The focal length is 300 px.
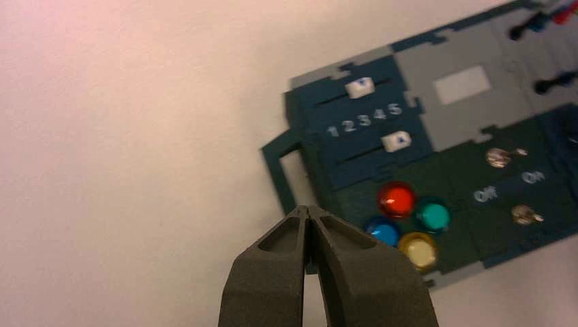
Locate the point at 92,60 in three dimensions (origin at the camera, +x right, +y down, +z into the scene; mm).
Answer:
(-237, -125, 354)

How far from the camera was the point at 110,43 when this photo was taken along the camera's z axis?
0.36 metres

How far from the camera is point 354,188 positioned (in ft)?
0.83

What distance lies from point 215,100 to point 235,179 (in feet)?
0.32

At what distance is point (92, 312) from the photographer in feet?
1.06

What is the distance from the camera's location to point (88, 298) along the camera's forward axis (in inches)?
12.79

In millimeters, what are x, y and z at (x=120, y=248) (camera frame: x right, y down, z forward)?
(-189, 96, 331)

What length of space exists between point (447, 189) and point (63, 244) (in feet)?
1.34

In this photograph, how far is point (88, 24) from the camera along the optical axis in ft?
1.18

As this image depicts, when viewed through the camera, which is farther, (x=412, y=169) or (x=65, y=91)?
(x=65, y=91)

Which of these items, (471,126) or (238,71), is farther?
(238,71)

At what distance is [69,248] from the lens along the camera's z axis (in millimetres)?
331

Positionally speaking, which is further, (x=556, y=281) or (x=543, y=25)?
(x=556, y=281)

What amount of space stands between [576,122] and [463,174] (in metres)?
0.11

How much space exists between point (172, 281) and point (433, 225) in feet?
0.90

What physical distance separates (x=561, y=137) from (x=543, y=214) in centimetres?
7.1

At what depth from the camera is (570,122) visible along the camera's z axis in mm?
261

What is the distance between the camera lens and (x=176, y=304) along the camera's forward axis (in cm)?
32.4

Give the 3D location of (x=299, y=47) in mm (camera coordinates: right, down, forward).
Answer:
(14, -142, 357)

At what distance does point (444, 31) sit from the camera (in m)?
0.27

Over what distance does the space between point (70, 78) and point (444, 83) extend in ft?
1.36
